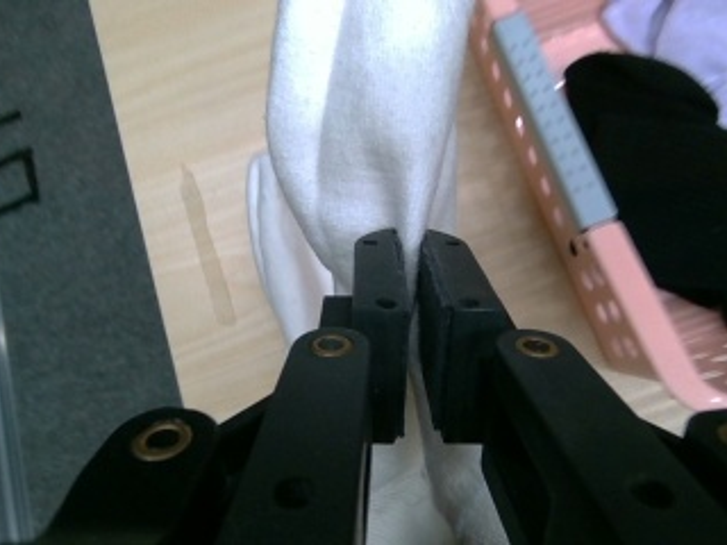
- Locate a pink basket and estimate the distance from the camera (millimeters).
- (x=621, y=307), 149mm
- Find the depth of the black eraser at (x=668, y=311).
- Not in the image.
